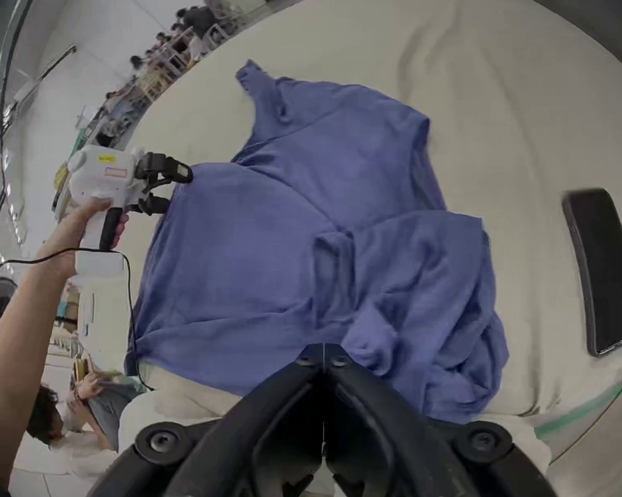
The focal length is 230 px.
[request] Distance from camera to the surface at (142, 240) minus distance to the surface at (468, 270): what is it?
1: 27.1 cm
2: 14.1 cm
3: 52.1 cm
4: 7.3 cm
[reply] 1: 27.1 cm
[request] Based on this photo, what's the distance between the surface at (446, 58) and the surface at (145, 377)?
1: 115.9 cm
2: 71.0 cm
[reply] 2: 71.0 cm
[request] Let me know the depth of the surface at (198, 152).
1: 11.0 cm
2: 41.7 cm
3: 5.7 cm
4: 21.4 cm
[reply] 2: 41.7 cm
